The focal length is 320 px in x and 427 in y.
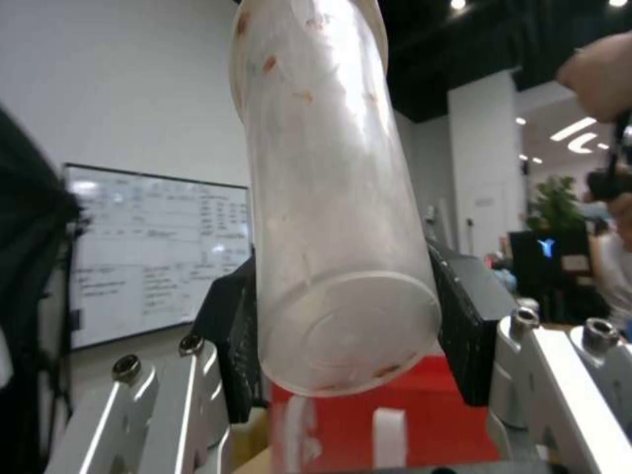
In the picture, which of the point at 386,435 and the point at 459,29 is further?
the point at 459,29

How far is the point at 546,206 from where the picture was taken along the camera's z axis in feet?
13.89

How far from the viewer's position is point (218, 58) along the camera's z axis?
292.6 cm

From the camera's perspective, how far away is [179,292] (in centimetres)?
244.1

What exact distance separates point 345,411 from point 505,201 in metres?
4.82

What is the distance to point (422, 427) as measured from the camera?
10.38 inches

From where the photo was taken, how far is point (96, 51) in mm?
2173

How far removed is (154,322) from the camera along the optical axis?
2.28 meters

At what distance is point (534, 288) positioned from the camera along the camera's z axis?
1.57m

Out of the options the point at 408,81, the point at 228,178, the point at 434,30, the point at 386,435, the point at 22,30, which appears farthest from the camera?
the point at 408,81

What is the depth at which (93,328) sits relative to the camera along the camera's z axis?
1.98 metres

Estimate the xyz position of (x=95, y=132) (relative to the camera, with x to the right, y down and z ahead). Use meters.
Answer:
(-1.476, -0.542, 2.139)

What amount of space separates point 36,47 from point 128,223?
92.6 centimetres

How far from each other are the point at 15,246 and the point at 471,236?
481.4 cm

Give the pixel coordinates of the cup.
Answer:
(336, 217)

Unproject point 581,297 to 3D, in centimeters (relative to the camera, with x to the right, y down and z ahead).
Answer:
(122.4, 19.7, 145.0)

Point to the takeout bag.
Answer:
(421, 422)

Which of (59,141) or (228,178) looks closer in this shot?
(59,141)

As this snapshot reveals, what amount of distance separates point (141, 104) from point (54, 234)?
64.16 inches
